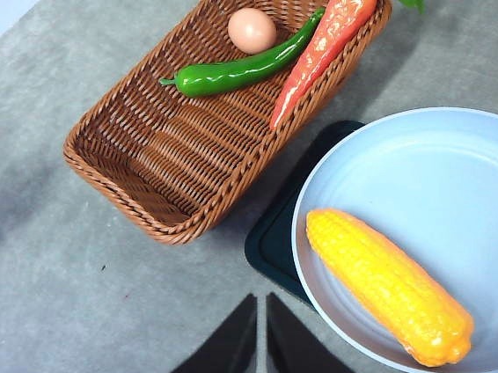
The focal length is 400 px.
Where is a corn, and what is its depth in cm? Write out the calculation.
Pixel: (389, 284)
Edge pixels: (315, 210), (462, 357)
Size in pixels = √((462 - 315)² + (357 - 210)²) = 208 px
True size ≈ 13.4 cm
Distance from the camera = focal length × true size / size in pixels = 400 × 13.4 / 208 = 25.8 cm
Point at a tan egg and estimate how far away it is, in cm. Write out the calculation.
Pixel: (252, 28)
Edge pixels: (231, 40), (272, 19)
Size in pixels = √((272 - 231)² + (40 - 19)²) = 46 px
True size ≈ 4.6 cm
Distance from the camera = focal length × true size / size in pixels = 400 × 4.6 / 46 = 40.0 cm
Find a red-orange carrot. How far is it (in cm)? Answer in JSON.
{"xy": [322, 52], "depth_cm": 33.2}
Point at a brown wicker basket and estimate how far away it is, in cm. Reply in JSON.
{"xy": [156, 141], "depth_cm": 42.1}
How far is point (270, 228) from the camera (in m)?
0.338
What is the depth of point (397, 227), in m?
0.305
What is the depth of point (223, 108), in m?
0.414
